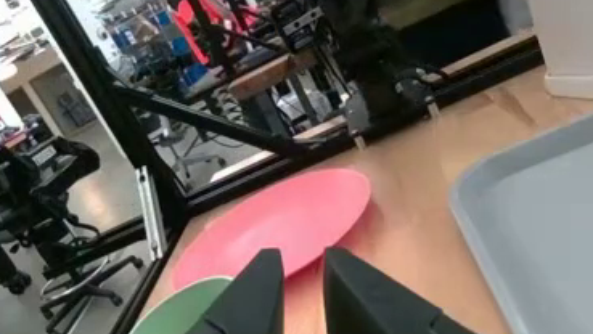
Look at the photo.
How far apart, point to point, are the spot at <69, 264> and the spot at <420, 220> in centimeters? No need to be exact. Digits only.
Answer:
66
Which of these two is further from the camera: the spot at <69, 264>, the spot at <402, 211>?
Answer:
spot at <69, 264>
Tell me the distance between the camera and the spot at <330, 148>. Measure in centimeters. No need to be exact. Digits only.
Answer:
79
the depth at the spot at <420, 220> in centimeters? No need to be exact. Digits only.
Answer:
50
Find the distance between the spot at <328, 265> and the camera. Measure in centimeters. No need to be exact. Digits only.
Answer:
10
